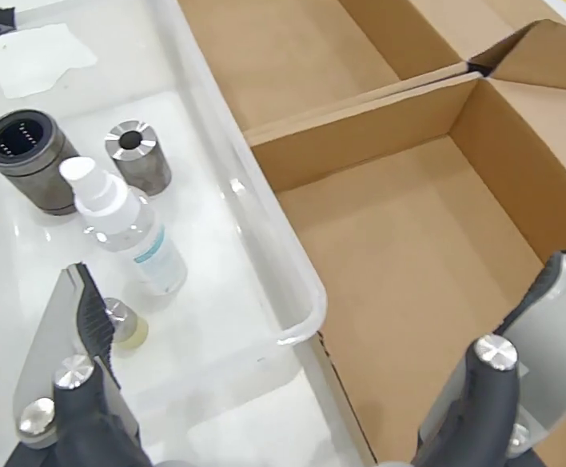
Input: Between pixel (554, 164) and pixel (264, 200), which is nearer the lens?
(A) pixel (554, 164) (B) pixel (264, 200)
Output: (B) pixel (264, 200)
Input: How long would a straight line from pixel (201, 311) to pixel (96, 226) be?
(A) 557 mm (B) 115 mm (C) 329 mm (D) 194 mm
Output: (B) 115 mm
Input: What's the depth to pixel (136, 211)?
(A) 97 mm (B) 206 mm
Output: (B) 206 mm
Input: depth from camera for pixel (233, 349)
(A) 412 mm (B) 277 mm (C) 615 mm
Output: (B) 277 mm
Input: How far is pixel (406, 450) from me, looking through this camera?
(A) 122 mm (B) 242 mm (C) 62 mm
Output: (B) 242 mm
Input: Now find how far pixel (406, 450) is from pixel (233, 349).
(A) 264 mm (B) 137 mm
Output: (B) 137 mm
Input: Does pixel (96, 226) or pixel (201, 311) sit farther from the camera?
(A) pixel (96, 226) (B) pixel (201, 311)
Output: (B) pixel (201, 311)
